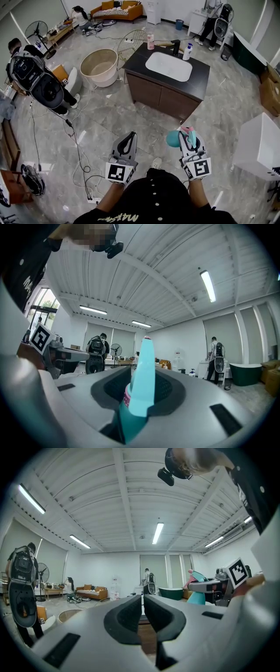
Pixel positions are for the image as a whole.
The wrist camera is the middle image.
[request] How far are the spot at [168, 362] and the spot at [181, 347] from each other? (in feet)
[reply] 3.6
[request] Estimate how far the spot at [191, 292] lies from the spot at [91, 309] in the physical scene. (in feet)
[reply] 11.5
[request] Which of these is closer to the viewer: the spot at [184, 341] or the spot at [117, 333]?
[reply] spot at [184, 341]
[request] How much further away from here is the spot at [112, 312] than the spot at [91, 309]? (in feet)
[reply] 3.1
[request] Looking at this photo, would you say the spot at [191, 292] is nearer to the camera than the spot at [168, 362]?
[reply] Yes.
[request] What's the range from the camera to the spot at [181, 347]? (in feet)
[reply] 9.6
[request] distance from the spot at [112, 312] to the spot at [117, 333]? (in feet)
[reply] 5.6
